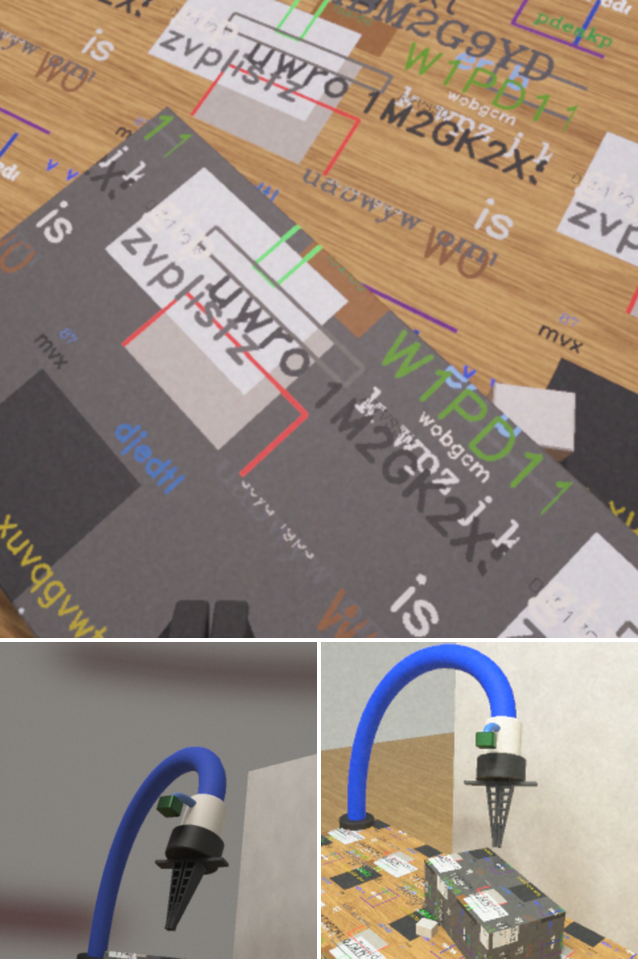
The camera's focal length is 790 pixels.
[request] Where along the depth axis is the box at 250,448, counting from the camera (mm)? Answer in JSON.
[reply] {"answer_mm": 218}
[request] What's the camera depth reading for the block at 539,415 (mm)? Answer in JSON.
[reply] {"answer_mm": 291}
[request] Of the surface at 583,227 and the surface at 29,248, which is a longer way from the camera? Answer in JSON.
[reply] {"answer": "surface at 583,227"}
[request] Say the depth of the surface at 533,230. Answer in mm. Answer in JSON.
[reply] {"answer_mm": 341}
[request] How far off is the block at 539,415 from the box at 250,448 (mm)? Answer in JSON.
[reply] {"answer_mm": 123}
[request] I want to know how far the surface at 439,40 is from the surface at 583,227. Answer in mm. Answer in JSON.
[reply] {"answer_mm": 116}
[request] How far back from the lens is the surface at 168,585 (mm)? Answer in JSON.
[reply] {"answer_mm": 205}
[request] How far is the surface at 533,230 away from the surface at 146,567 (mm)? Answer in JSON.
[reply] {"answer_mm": 218}
